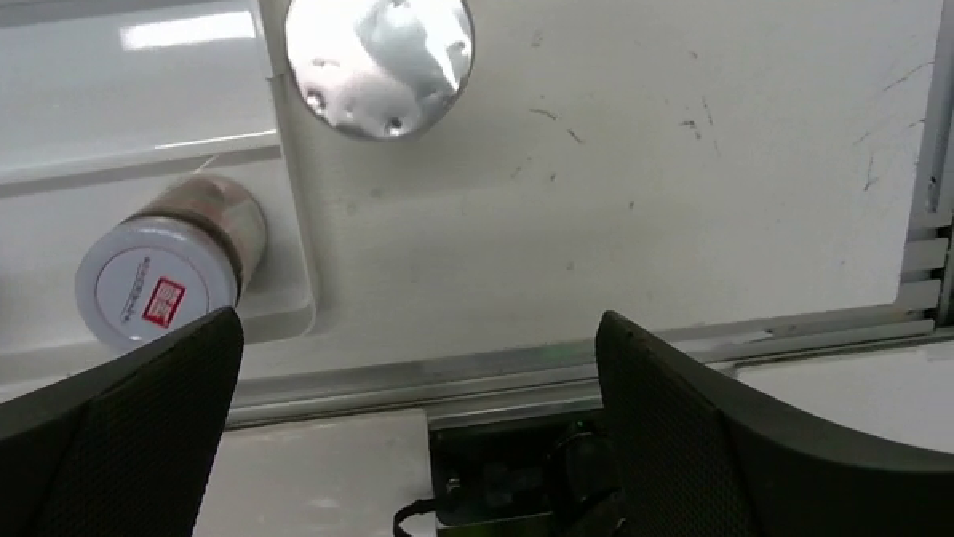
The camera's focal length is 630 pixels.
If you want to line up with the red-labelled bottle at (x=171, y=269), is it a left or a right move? Left, no doubt.
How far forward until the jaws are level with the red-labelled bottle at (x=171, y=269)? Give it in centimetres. About 7 centimeters along the axis.
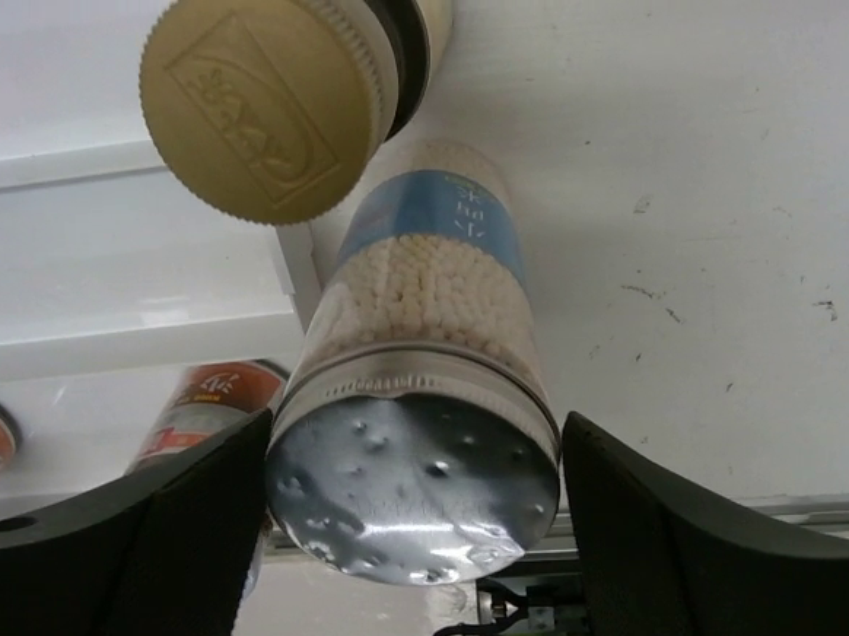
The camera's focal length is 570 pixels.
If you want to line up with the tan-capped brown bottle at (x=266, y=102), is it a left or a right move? Left, no doubt.
